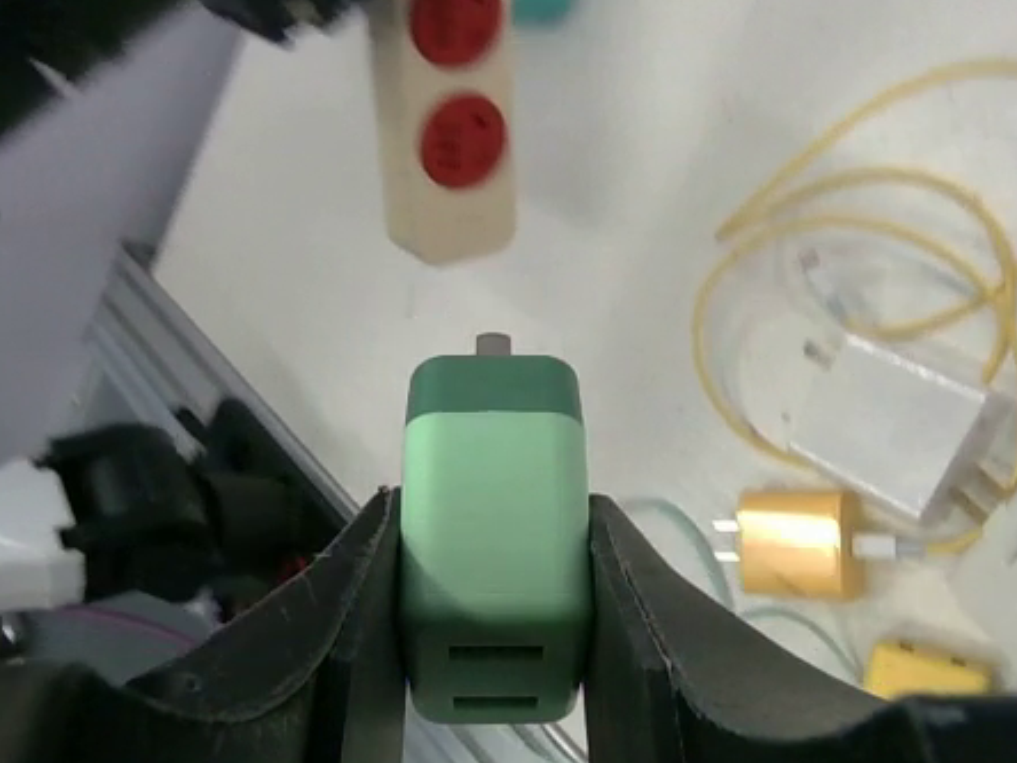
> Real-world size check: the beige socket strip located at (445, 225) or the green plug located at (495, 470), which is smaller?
the green plug
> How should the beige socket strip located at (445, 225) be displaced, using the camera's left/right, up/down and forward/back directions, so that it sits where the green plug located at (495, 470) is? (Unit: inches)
right by 0.9 inches, down by 3.1 inches and back by 8.9 inches
